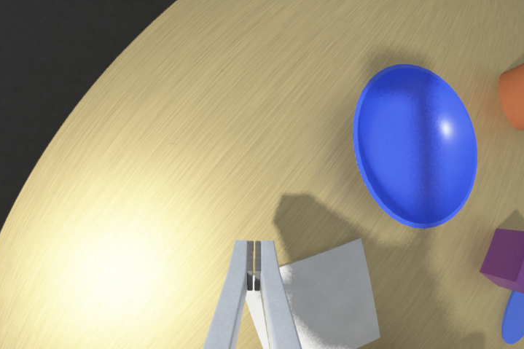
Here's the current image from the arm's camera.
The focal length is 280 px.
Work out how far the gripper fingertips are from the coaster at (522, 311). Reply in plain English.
34.8 cm in a straight line.
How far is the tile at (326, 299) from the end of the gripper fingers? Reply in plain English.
I estimate 8.3 cm.
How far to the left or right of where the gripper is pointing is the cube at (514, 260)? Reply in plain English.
22.2 cm right to line up with the cube at (514, 260).
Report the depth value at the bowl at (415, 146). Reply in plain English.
18.3 cm, roughly.
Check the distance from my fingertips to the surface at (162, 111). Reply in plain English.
Looks like 11.1 cm.
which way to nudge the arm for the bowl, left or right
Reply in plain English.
Right for the bowl.
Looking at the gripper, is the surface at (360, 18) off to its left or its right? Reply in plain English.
Right, judging by the image.
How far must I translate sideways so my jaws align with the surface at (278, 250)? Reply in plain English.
It's 1.5 cm right.
